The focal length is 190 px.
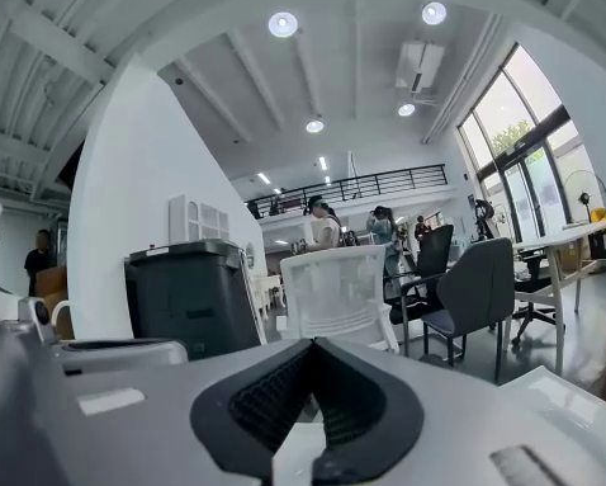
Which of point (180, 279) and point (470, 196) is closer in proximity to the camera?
point (180, 279)

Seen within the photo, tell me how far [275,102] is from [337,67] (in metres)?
2.014

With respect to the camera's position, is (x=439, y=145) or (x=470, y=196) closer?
(x=470, y=196)

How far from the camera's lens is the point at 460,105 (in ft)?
10.958

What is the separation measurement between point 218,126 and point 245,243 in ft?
13.957

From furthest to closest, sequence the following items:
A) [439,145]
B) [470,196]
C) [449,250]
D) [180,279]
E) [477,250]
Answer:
1. [439,145]
2. [470,196]
3. [449,250]
4. [180,279]
5. [477,250]

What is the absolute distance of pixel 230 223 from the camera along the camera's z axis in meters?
3.385

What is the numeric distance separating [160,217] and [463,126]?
23.253 ft

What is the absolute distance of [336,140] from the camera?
5.730 m

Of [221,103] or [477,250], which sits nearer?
[477,250]

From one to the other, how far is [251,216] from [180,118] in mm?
2532

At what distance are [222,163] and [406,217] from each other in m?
6.579

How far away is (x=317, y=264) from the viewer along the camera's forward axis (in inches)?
29.00

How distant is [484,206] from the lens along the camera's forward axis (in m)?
1.170

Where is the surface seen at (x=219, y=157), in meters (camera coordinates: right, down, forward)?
(-2.960, -3.003, 6.207)

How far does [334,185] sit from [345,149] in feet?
4.178

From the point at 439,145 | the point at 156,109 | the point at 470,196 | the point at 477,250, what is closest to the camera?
the point at 477,250

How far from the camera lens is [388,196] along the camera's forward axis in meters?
5.403

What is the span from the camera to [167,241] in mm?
2009

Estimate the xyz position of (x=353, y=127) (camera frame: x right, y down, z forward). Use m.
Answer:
(1.603, -3.787, 5.578)

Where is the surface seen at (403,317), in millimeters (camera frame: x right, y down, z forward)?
(628, 471, 1060)

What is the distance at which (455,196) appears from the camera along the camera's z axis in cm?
474.9

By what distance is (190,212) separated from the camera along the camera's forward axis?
2189 mm
